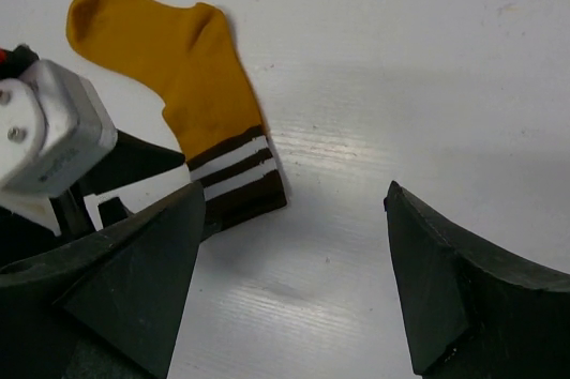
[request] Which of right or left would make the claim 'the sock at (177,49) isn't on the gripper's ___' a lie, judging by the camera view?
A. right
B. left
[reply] B
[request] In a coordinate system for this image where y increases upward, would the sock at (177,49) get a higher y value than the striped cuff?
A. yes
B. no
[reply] A
